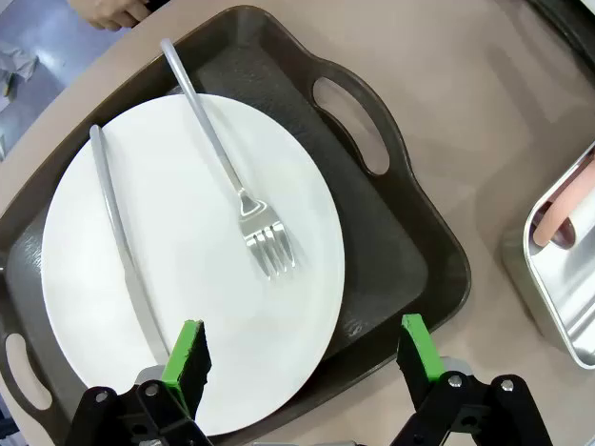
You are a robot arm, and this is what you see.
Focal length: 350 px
dist the surface at <204, 222> to the surface at <115, 128>: 11cm
the surface at <115, 128> z distance from camera: 25cm
depth of the surface at <507, 181>: 23cm
distance from camera to the surface at <204, 222>: 24cm
the surface at <247, 172> depth: 23cm
the surface at <350, 375> camera depth: 21cm
